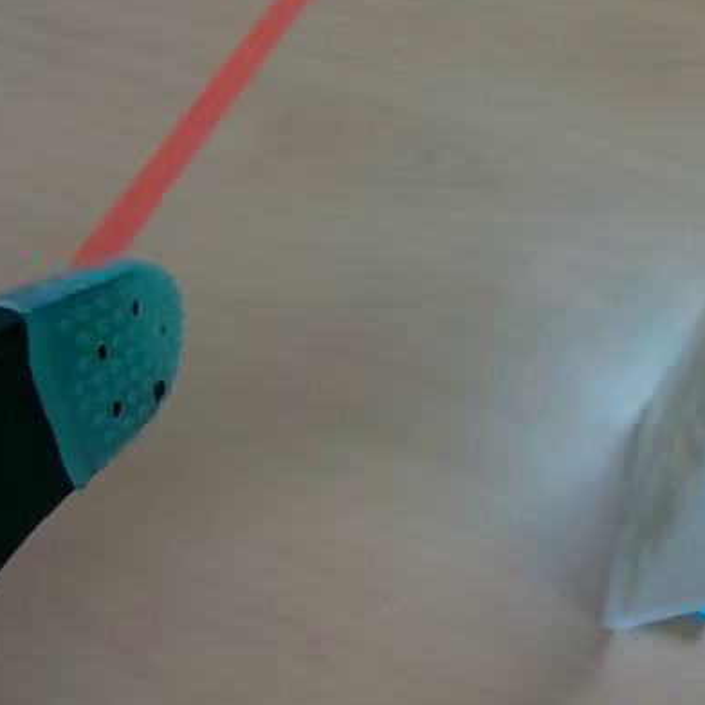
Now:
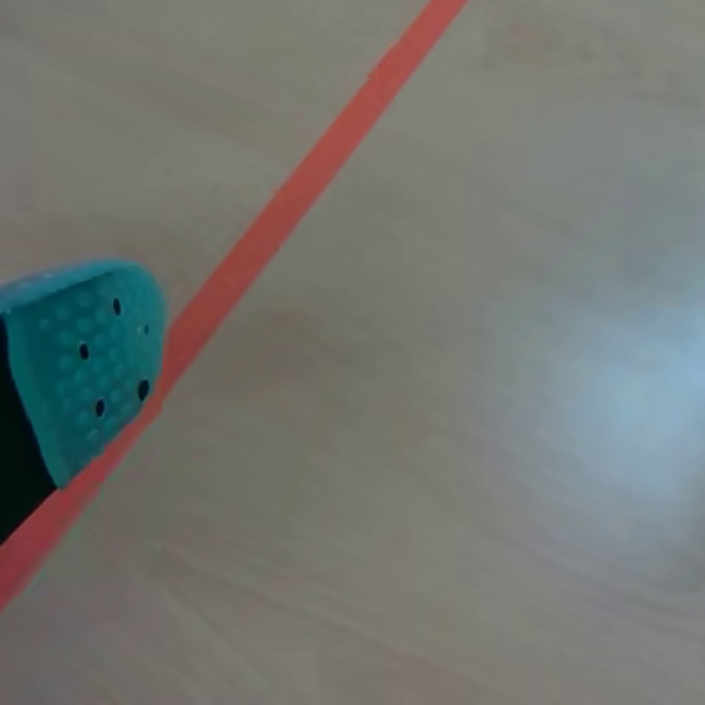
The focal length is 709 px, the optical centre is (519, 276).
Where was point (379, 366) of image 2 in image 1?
[122, 542]
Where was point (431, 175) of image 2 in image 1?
[194, 299]
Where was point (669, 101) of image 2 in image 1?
[465, 180]
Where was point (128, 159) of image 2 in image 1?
out of view
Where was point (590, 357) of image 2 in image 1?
[377, 493]
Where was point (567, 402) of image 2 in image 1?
[350, 554]
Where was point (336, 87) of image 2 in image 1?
[87, 210]
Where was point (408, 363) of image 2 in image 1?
[158, 532]
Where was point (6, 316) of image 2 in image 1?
on the gripper
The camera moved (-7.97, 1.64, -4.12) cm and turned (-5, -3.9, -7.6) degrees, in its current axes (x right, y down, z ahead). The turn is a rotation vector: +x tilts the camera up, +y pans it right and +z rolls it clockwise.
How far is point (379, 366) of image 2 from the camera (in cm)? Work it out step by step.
In image 1: (122, 542)
Lens distortion: small
Corrected for the turn = (122, 542) rotated by (5, 3.9, 7.6) degrees = (166, 418)
Disparity in x = 166 - 379 = -213 px
Pixels from centre = 166 - 519 = -353 px
Depth = (focal length · move right - pixels from centre · move ahead) / disparity = (709 · (-7.97) - (-353) · (-4.12)) / (-213) = (-5650.73 - 1454.36) / (-213) = -7105.09 / (-213) = 33.4 cm
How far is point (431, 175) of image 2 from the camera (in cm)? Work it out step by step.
In image 1: (194, 299)
Lens distortion: small
Corrected for the turn = (194, 299) rotated by (5, 3.9, 7.6) degrees = (253, 198)
Disparity in x = 253 - 431 = -178 px
Pixels from centre = 253 - 519 = -266 px
Depth = (focal length · move right - pixels from centre · move ahead) / disparity = (709 · (-7.97) - (-266) · (-4.12)) / (-178) = (-5650.73 - 1095.92) / (-178) = -6746.65 / (-178) = 37.9 cm
